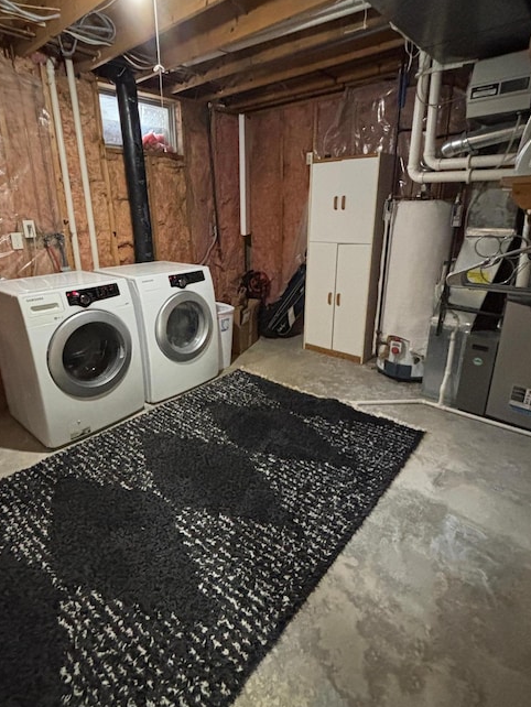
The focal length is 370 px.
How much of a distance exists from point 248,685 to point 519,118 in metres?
2.98

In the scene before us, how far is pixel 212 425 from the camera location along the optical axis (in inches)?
93.0

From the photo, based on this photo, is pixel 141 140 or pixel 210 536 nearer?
pixel 210 536

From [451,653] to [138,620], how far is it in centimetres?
98

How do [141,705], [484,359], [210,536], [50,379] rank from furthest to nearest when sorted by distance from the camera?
[484,359]
[50,379]
[210,536]
[141,705]

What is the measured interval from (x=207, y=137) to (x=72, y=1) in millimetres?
1974

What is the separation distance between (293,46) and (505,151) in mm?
1507

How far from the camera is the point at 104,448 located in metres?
2.11

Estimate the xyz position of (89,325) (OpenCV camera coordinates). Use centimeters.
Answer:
(-106, -18, 217)

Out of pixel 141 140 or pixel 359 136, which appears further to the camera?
pixel 359 136

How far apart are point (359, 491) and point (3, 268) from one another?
102 inches

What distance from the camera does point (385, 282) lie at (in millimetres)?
3039

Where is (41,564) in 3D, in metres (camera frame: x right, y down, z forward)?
(-0.86, 0.79, 1.43)

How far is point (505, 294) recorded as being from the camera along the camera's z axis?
2.42 m

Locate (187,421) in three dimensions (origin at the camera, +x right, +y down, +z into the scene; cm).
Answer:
(-51, 42, 241)

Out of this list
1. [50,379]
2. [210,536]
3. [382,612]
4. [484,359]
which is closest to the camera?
[382,612]

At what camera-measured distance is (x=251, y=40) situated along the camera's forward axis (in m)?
2.17

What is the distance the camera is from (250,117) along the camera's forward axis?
151 inches

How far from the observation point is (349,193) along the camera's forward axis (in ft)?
9.77

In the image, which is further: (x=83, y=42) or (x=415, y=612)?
(x=83, y=42)

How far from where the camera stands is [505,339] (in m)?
2.30

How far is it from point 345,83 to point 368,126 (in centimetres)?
40

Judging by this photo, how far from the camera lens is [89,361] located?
229 centimetres
